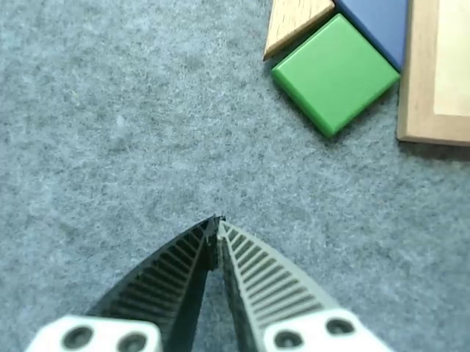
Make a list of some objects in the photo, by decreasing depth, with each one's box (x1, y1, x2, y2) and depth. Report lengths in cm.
- wooden triangle block: [264, 0, 334, 60]; 13.0 cm
- blue block: [335, 0, 408, 71]; 12.8 cm
- green block: [272, 14, 400, 136]; 12.7 cm
- wooden tray: [397, 0, 470, 145]; 12.4 cm

